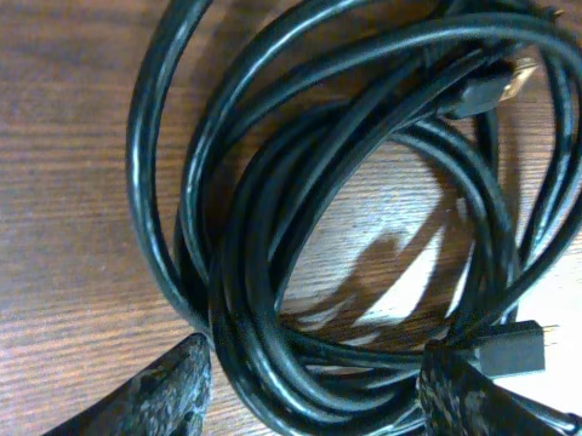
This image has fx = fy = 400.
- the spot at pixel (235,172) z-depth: 4.3 inches
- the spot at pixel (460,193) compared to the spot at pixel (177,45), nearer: the spot at pixel (177,45)
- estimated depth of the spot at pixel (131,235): 4.2 inches
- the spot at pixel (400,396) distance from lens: 5.0 inches
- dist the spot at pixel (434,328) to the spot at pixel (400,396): 1.4 inches
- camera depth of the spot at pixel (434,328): 5.9 inches
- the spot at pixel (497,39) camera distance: 4.1 inches
